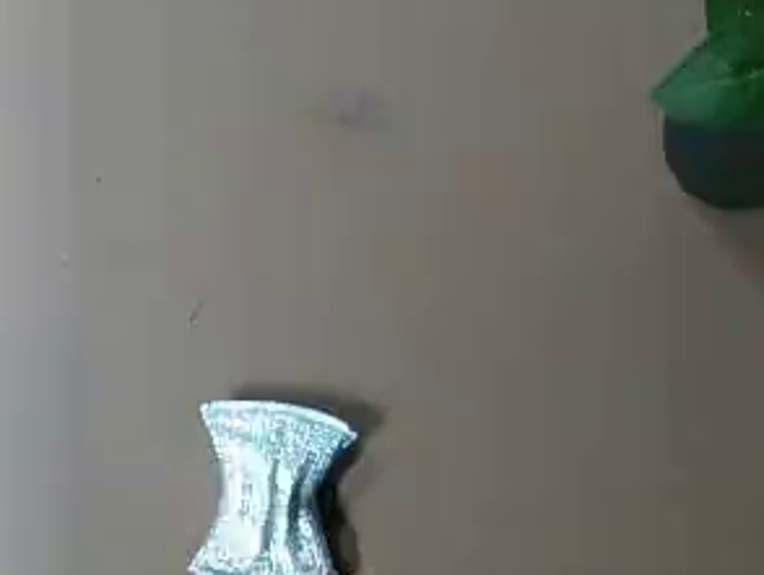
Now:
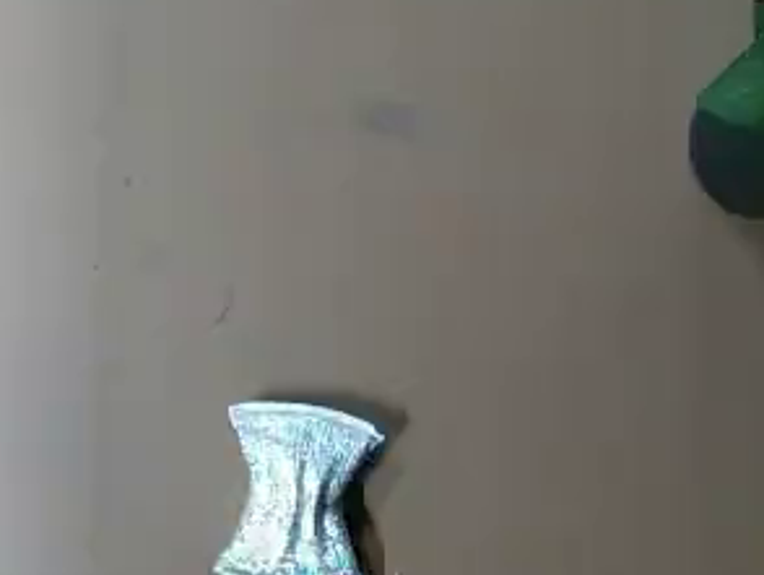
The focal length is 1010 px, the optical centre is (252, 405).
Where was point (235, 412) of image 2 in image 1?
[206, 411]
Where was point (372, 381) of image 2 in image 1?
[346, 378]
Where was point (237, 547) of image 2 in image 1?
[212, 546]
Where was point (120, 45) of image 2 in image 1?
[87, 42]
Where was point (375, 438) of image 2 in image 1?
[348, 435]
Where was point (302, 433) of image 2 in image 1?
[274, 431]
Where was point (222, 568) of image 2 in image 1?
[196, 567]
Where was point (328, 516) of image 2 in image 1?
[302, 514]
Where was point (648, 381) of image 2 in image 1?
[623, 375]
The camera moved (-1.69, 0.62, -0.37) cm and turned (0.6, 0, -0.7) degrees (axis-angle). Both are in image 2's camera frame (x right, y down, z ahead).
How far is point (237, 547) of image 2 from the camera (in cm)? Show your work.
Match in image 1: (212, 546)
Lens distortion: small
With the camera's turn undone = (212, 546) rotated by (-0.6, 0, 0.7) degrees = (210, 556)
Shift in x = 210 - 237 = -27 px
Pixels from centre = 210 - 252 = -42 px
Depth = (focal length · move right - pixels from centre · move ahead) / shift = (1010 · (-1.69) - (-42) · (-0.37)) / (-27) = (-1706.9 - 15.54) / (-27) = -1722.44 / (-27) = 63.8 cm
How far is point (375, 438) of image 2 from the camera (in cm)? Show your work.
Match in image 1: (348, 435)
Lens distortion: small
With the camera's turn undone = (348, 435) rotated by (-0.6, 0, 0.7) degrees = (348, 447)
Shift in x = 348 - 375 = -27 px
Pixels from centre = 348 - 252 = 96 px
Depth = (focal length · move right - pixels from centre · move ahead) / shift = (1010 · (-1.69) - 96 · (-0.37)) / (-27) = (-1706.9 - (-35.52)) / (-27) = -1671.38 / (-27) = 61.9 cm
